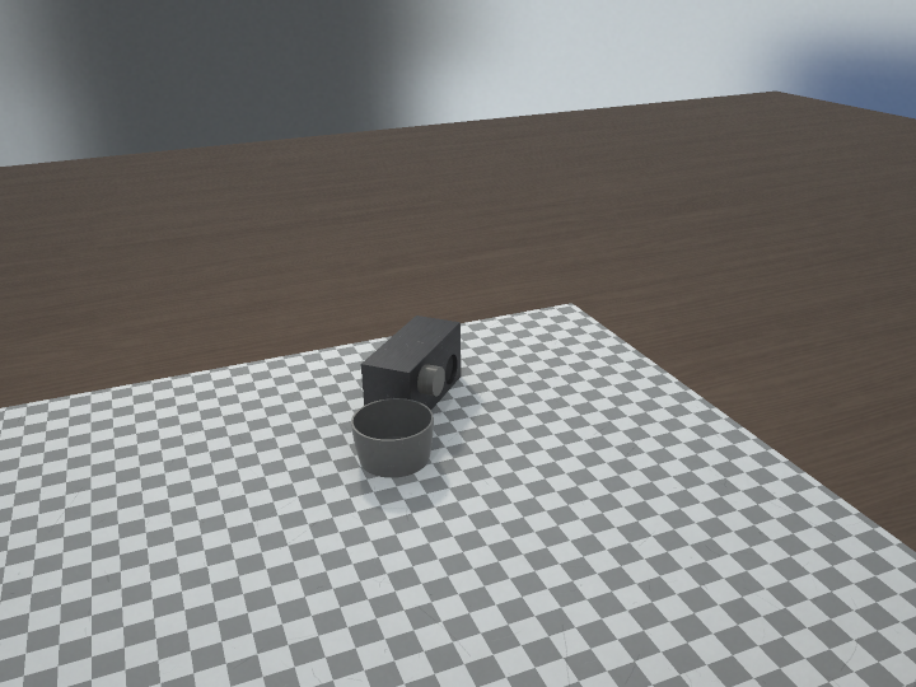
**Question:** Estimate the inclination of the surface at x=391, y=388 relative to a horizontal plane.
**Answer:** 90°

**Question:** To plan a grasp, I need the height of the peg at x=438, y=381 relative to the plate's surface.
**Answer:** 1.7 cm

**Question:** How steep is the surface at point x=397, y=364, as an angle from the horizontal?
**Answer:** 2°

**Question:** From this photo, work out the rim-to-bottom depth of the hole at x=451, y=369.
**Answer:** 0.6 cm

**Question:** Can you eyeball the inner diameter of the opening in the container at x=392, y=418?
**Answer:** 7.5 cm

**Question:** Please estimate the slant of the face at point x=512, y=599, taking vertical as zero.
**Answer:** 90°

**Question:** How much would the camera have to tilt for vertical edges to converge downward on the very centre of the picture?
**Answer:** 64°

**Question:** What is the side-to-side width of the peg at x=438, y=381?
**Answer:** 3.1 cm

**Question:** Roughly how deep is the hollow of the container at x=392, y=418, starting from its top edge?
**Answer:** 4.1 cm

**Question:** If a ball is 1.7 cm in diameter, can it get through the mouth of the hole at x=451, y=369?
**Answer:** yes

